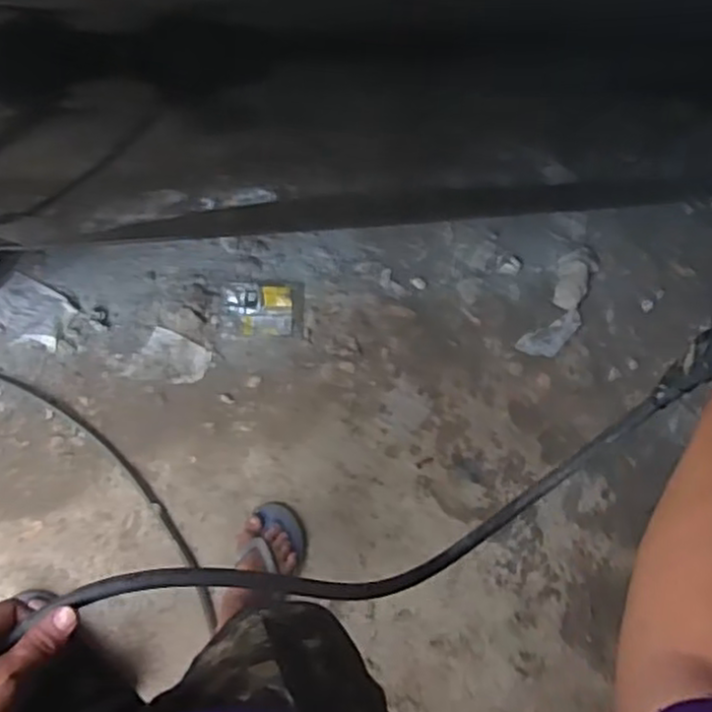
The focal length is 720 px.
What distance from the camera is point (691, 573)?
1.438ft

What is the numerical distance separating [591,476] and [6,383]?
47.21 inches

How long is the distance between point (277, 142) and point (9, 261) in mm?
593

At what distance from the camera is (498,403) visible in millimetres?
1548

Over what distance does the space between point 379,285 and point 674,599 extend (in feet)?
3.684

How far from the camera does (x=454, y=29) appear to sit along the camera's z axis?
4.578 feet

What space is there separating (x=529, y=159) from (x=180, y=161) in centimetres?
72.2

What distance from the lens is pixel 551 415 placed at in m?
1.566

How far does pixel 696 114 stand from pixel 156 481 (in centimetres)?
126.1

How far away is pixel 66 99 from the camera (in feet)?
4.621

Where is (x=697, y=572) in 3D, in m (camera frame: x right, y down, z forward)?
(0.209, 0.132, 0.436)

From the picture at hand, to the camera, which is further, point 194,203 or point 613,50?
point 194,203

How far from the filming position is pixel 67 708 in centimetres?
72.5

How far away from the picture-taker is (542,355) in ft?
5.069

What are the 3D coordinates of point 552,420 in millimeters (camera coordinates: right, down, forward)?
(430, 142, 1566)

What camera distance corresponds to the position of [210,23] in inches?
54.93

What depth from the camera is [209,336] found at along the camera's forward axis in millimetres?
1453

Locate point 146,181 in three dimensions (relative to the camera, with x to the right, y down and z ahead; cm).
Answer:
(-42.8, -35.6, 147.5)

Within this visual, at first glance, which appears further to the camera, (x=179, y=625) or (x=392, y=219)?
(x=392, y=219)

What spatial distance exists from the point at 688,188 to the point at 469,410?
0.665 m
